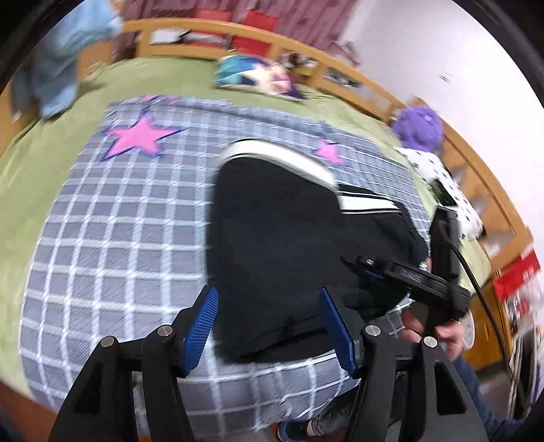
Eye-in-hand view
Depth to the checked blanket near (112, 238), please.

It's roughly 21.6 cm from the lens.

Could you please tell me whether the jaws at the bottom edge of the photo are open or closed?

Open

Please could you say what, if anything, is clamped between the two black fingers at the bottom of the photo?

Nothing appears to be clamped

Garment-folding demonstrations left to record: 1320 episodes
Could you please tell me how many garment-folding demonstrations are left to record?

1320 episodes

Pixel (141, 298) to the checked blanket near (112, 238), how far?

~9.3 cm

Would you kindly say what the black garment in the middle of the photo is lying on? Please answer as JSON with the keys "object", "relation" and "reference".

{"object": "black garment", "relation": "on", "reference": "checked blanket"}

